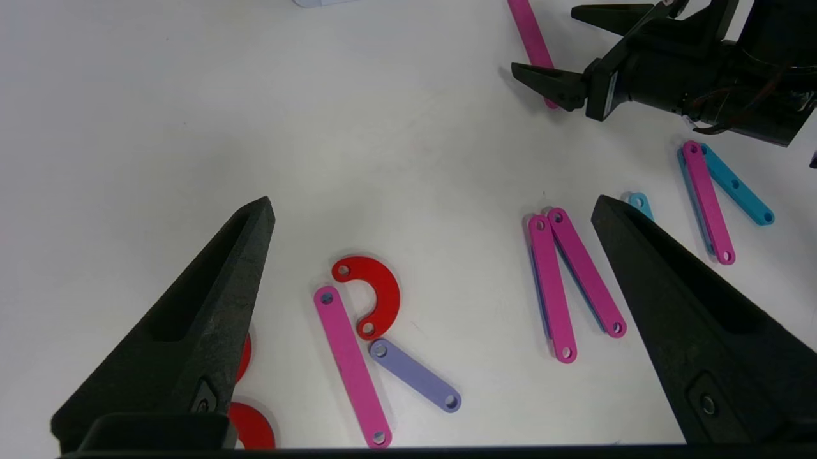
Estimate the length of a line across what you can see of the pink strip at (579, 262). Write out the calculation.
Actual span: about 13.0 cm
Opposite edges: (551, 209), (620, 336)
Apparent span = sqrt((620 - 551)^2 + (336 - 209)^2) = 145 px
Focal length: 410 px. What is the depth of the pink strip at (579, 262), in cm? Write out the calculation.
Depth = focal length * actual span / apparent span = 410 * 13.0 / 145 = 36.8 cm
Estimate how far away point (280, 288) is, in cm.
32.4
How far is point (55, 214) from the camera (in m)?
0.302
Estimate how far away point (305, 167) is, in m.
0.347
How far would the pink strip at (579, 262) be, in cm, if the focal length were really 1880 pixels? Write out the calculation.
Depth = focal length * actual span / apparent span = 1880 * 13.0 / 145 = 168.6 cm
